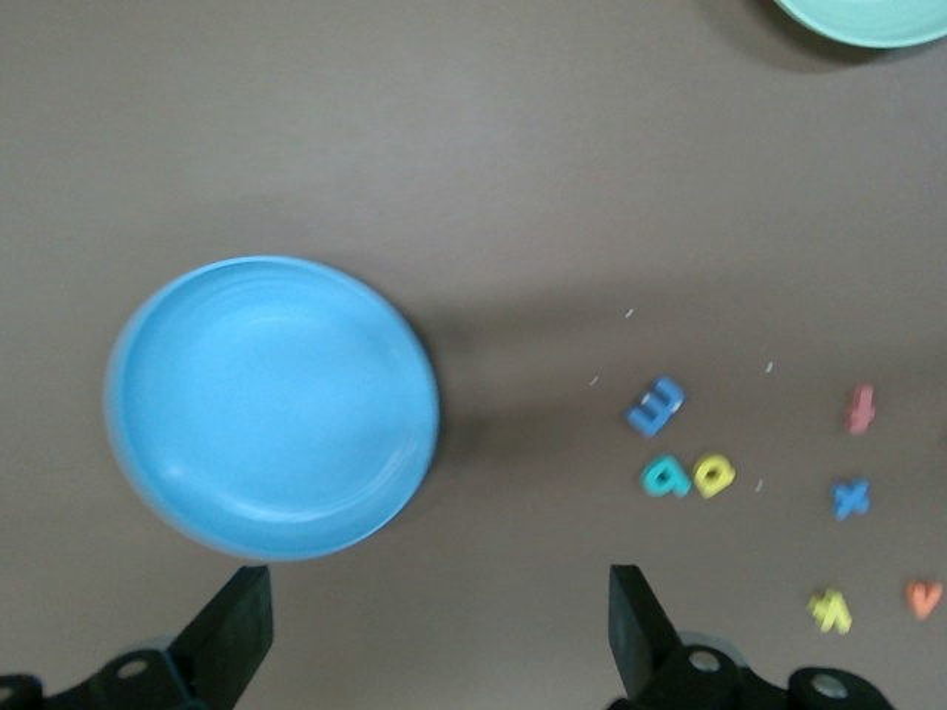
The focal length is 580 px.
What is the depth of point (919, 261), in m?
0.38
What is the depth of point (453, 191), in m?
0.36
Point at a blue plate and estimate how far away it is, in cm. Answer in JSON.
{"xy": [271, 391], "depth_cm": 37.0}
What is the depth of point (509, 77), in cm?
34.3
